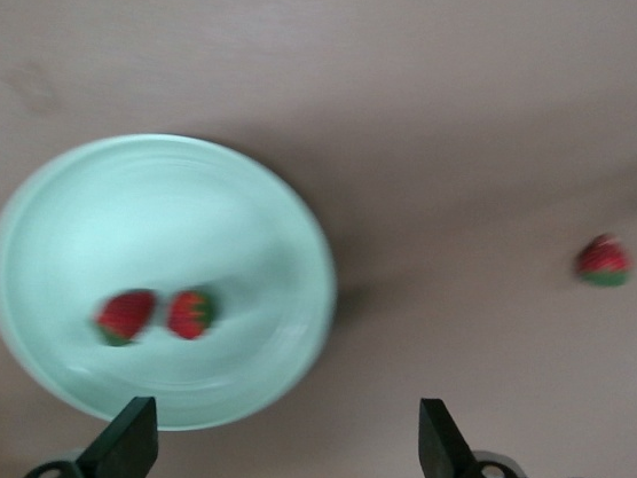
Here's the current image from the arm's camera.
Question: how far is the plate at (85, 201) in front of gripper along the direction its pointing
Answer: Approx. 4.2 inches.

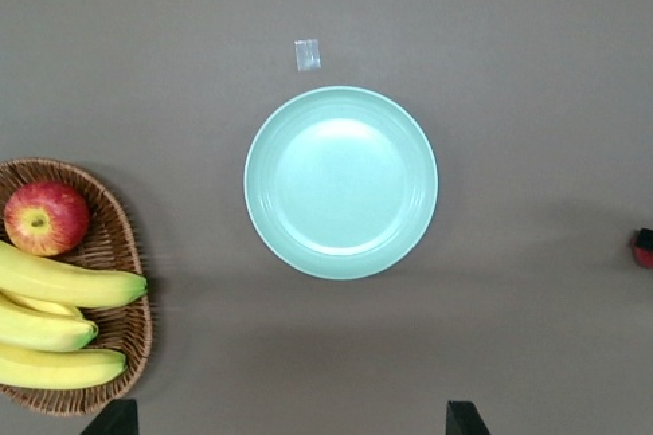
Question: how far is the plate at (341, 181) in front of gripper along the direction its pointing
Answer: Approx. 15.5 inches.

